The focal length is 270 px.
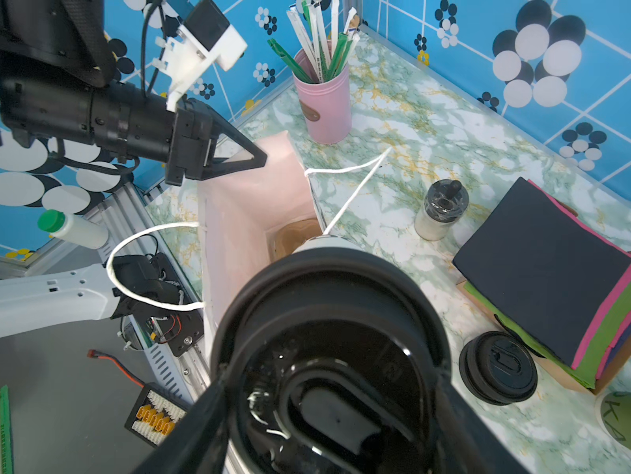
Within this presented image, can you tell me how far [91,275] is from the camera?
1.286ft

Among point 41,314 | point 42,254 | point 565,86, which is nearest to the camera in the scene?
point 41,314

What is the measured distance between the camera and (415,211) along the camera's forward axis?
52.4 centimetres

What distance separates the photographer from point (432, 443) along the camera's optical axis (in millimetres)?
81

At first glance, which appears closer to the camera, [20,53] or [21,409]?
[20,53]

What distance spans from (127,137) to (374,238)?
1.347 ft

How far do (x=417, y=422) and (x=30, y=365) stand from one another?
2.542ft

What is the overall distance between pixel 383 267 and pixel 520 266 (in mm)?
435

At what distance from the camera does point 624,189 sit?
475 mm

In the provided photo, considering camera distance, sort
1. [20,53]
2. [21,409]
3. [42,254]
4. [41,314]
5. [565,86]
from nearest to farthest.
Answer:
[20,53]
[41,314]
[565,86]
[21,409]
[42,254]

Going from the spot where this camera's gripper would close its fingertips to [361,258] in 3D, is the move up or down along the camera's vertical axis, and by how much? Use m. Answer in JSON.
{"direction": "up", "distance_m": 0.041}

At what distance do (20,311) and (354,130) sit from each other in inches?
24.00

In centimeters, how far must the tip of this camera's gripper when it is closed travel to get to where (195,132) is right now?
22.8

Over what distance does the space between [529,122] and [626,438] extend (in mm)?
522

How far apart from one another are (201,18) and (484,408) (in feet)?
1.912

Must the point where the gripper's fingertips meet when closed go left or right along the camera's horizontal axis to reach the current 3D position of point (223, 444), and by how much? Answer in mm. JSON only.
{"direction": "left", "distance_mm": 31}

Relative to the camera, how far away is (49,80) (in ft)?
0.669

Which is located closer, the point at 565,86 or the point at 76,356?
the point at 565,86

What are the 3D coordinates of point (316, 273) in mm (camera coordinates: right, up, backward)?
(1, -11, -90)

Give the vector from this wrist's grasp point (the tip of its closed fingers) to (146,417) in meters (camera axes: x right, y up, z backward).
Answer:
(-0.285, -0.235, -0.367)

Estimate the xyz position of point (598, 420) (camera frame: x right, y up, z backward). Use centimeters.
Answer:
(41.7, -25.5, -38.0)

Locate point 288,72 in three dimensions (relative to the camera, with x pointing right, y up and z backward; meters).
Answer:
(-0.074, 0.437, -0.739)

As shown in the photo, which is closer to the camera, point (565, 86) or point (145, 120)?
point (145, 120)

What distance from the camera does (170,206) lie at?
0.626 m

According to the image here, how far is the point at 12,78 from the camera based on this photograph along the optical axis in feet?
0.637

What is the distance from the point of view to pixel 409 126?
1.916 ft

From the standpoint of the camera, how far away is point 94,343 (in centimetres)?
54.3
